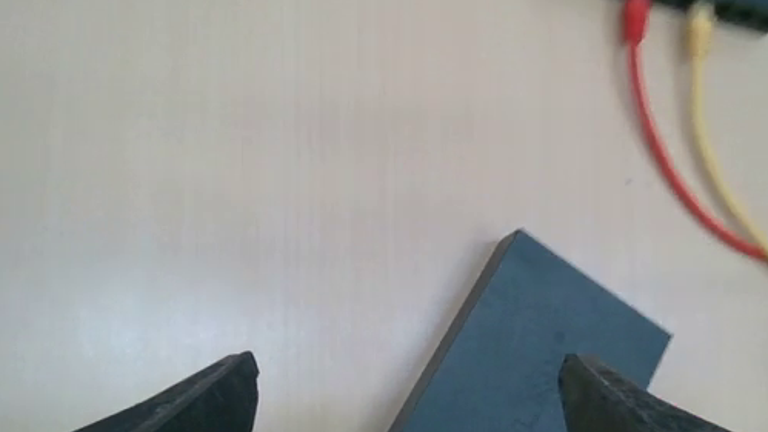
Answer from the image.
**Moving the yellow plug at (702, 14) away from the photo's centre by pushing: which side is the pusher on, right or left? Format: JSON**
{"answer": "left"}

**If a pan meant to centre the red plug at (637, 3) went the right way but far too far, which edge of the view would the red plug at (637, 3) drift toward, right or left? Format: JSON**
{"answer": "left"}

